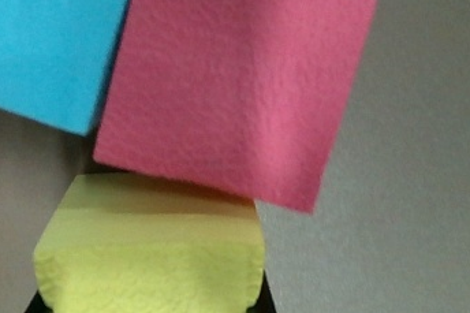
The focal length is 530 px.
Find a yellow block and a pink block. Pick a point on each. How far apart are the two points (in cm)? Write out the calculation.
Yellow block: pixel (150, 263), depth ~ 12.6 cm
Pink block: pixel (241, 51), depth ~ 13.4 cm
Offset across the image ~ 5.6 cm
Depth offset = 13.4 - 12.6 = 0.8 cm
Distance = sqrt(offset across the image**2 + depth offset**2) = sqrt(5.6**2 + 0.8**2) = 5.7 cm
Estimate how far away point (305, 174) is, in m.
0.138
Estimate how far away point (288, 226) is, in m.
0.202
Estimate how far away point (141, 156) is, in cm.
13.8
